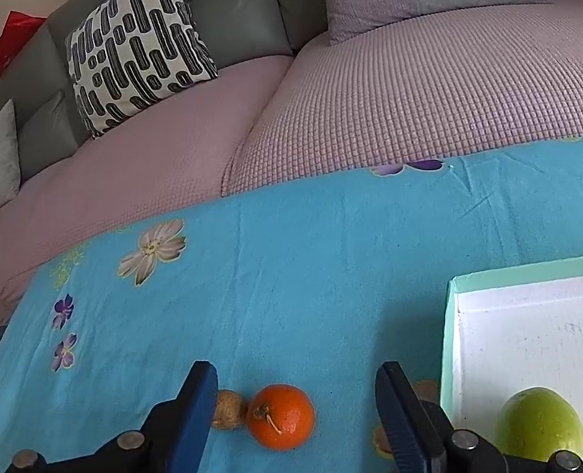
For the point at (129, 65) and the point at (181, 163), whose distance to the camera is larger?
point at (129, 65)
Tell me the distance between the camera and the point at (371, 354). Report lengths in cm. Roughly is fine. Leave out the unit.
19
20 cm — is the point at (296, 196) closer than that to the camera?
no
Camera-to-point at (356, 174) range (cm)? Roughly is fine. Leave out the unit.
30
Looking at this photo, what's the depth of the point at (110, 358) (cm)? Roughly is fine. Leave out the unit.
27
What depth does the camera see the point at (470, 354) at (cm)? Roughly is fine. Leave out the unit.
16
